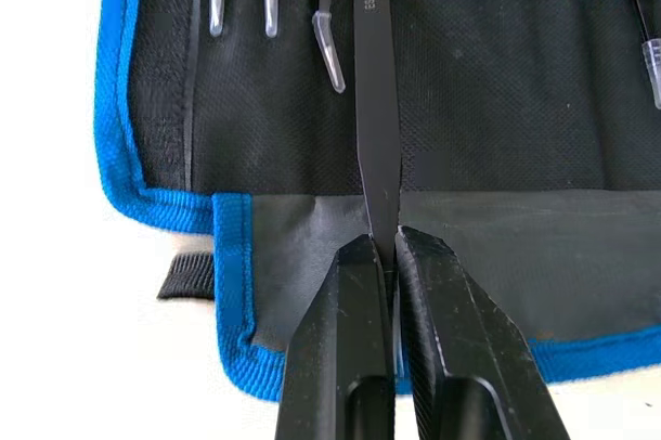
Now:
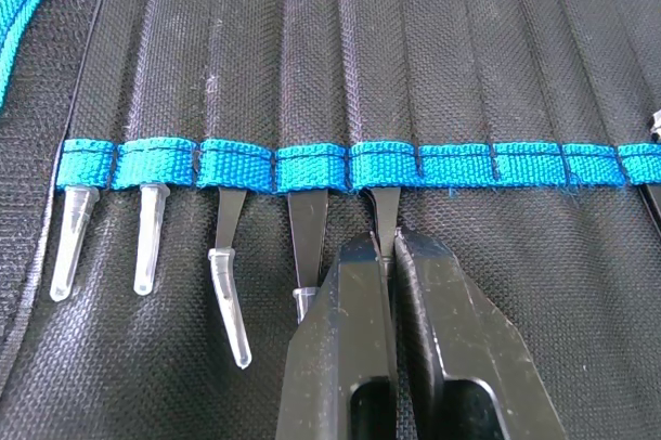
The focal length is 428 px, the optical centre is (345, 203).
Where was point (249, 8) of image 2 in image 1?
out of view
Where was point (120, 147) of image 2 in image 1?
out of view
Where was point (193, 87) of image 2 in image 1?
out of view
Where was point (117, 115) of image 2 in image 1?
out of view
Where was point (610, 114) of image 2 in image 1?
out of view
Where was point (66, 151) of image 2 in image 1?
out of view
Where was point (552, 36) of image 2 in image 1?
out of view
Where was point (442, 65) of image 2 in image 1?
out of view
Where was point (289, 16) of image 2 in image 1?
out of view
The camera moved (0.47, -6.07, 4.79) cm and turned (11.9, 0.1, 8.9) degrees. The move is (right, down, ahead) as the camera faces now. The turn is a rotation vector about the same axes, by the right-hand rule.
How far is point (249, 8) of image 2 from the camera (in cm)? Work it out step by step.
Match in image 1: out of view, so can't triangulate
Depth by eye: about 12.2 cm
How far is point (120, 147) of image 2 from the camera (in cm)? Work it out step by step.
Match in image 1: out of view, so can't triangulate
Depth by eye: about 10.2 cm
